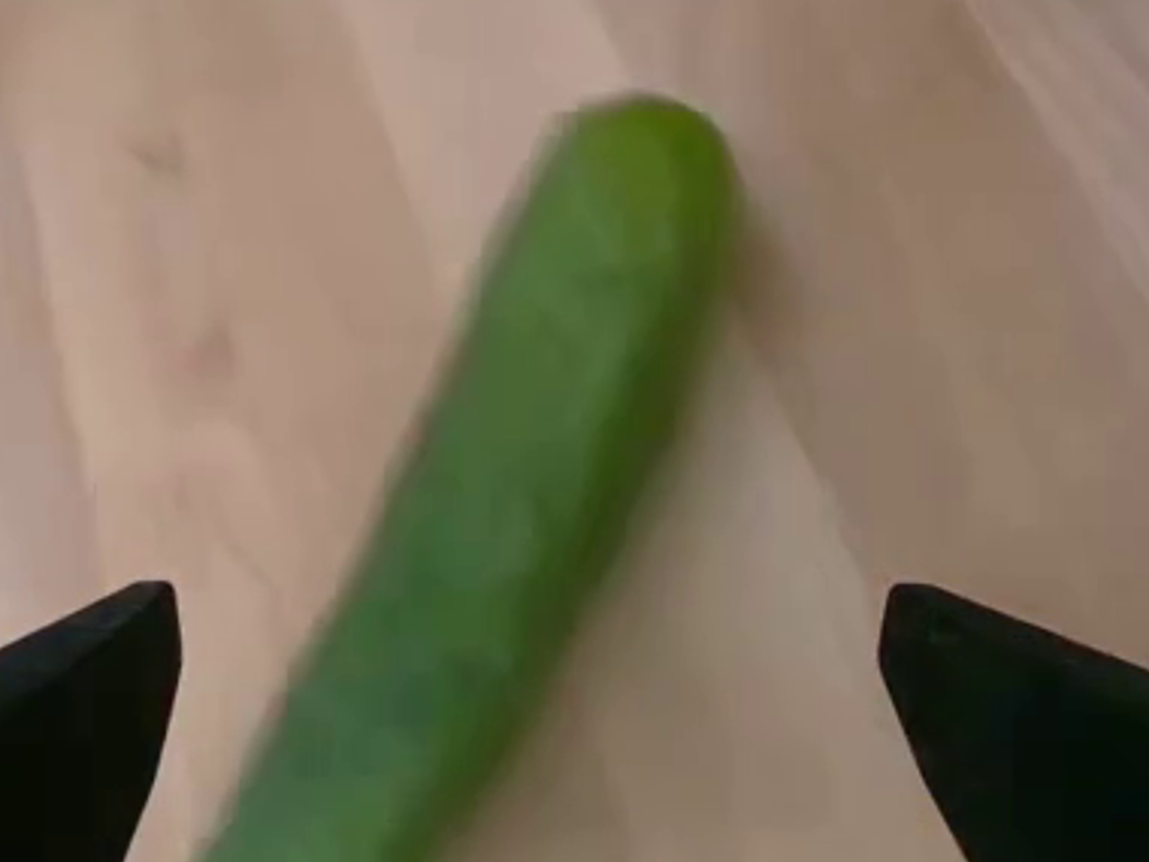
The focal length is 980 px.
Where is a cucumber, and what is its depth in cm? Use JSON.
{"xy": [464, 567], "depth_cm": 13.4}
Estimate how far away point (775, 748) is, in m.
0.14
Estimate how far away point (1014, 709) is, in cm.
8.6
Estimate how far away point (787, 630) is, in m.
0.15
